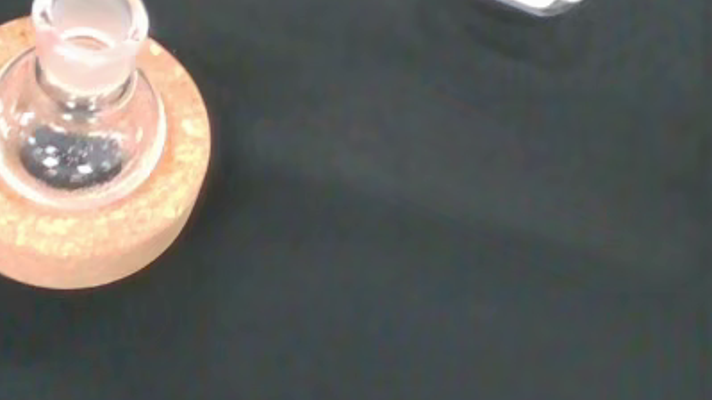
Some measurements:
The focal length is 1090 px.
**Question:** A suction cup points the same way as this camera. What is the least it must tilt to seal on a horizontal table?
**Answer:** Approximately 27°.

